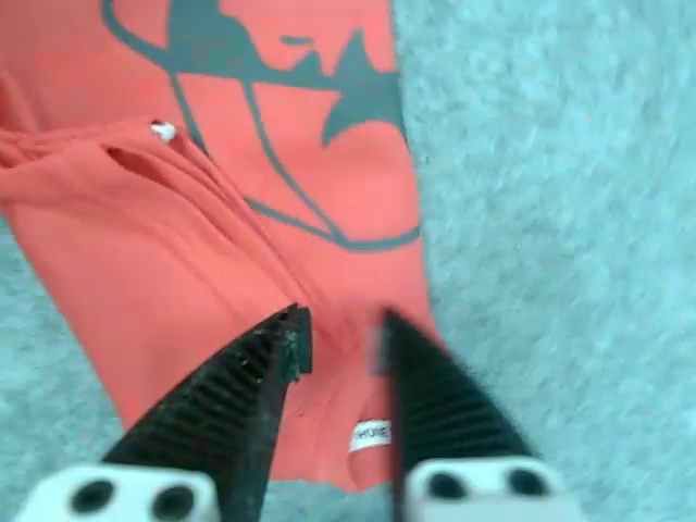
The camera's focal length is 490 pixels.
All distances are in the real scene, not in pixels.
Query: distance from the point at column 646, row 60 to the point at column 87, row 127?
Result: Somewhere around 177 millimetres.
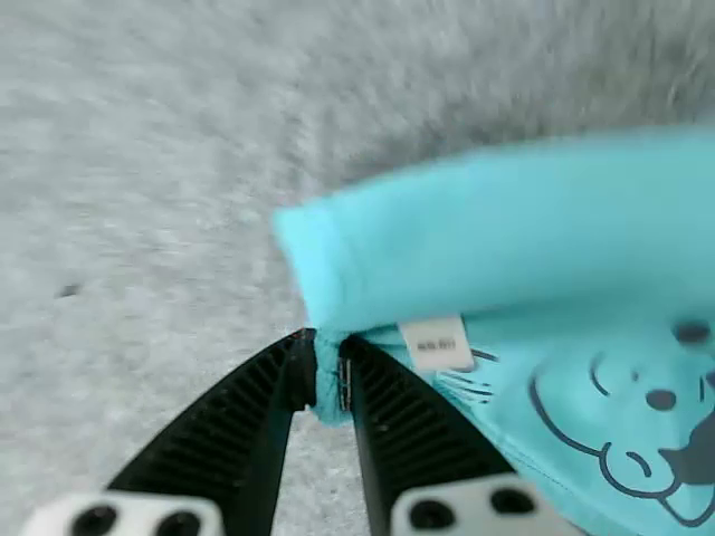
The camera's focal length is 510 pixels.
Query: distance from the point at column 245, row 321 to the point at column 412, row 44?
Result: Somewhere around 117 millimetres.
